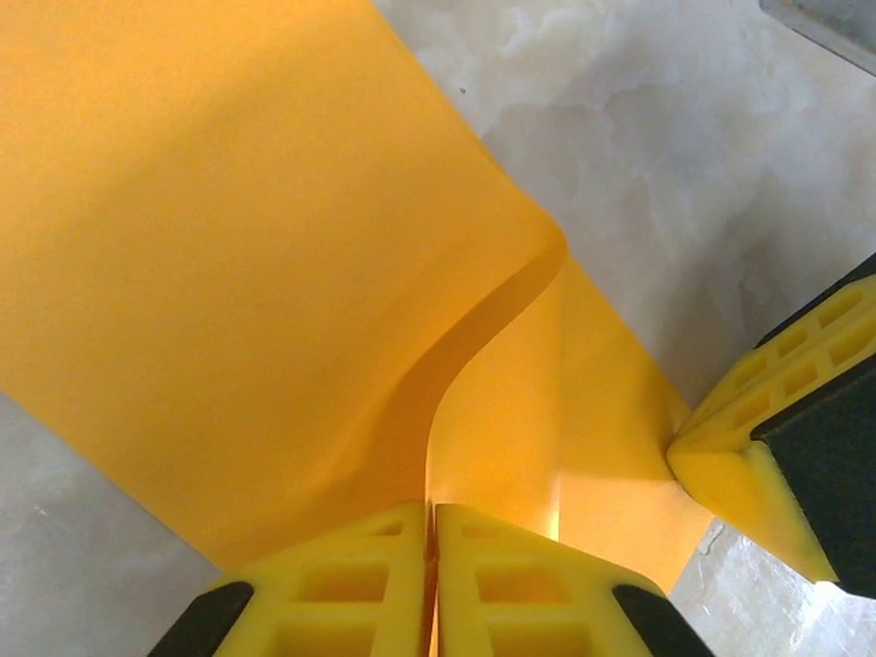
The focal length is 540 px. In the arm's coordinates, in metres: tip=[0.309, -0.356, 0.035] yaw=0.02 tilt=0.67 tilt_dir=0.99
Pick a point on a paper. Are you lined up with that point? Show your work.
Paper: at (248, 247)
Spot straight below the gripper: (398, 508)
Gap right in the picture ~ -0.031 m
Gap up in the picture ~ 0.051 m
Picture right, in the arm's axes = (cos(yaw), sin(yaw)) = (cos(0.02), sin(0.02)) = (1.000, 0.020)
Picture up, in the arm's axes = (-sin(yaw), cos(yaw)) = (-0.020, 1.000)
Move = gap right * picture right + gap up * picture up = -0.031 * (1.000, 0.020) + 0.051 * (-0.020, 1.000) = (-0.032, 0.050) m
Target = tip + move = (0.309, -0.356) + (-0.032, 0.050) = (0.277, -0.306) m
Distance to move = sqrt((-0.032)**2 + 0.050**2) = 0.059 m
Lined up (within 0.02 m)? 0.059 >= 0.02, so no
